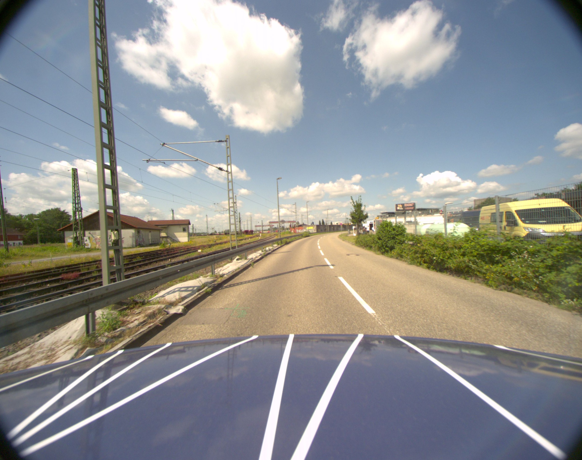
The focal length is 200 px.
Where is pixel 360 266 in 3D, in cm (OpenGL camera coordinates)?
(304, -152, -913)

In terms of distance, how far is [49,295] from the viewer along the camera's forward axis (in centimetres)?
731

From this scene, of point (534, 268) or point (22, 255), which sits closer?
point (534, 268)

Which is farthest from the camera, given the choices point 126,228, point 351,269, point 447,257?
point 126,228

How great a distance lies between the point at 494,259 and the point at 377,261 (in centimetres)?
547

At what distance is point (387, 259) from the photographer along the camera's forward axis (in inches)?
429

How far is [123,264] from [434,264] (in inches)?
745

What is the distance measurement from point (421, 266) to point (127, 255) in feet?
86.4

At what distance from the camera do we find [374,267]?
29.2ft

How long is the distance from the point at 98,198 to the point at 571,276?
8881 millimetres

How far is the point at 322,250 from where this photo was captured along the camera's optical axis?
53.6 feet

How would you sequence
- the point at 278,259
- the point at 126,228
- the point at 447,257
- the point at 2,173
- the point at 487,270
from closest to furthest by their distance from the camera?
the point at 487,270
the point at 447,257
the point at 278,259
the point at 2,173
the point at 126,228

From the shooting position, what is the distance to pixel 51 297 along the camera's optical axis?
720 cm

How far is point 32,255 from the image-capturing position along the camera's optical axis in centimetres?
2356

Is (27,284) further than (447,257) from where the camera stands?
Yes

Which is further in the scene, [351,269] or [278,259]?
[278,259]

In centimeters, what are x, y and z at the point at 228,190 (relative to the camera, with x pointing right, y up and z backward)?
(-368, 241, -1181)

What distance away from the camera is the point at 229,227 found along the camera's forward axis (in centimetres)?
1177

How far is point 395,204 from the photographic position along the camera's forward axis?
113ft

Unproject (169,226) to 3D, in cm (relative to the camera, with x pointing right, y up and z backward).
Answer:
(-3248, 150, -5410)

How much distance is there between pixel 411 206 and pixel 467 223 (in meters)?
28.5

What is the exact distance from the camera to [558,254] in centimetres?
418

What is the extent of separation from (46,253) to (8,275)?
884 inches
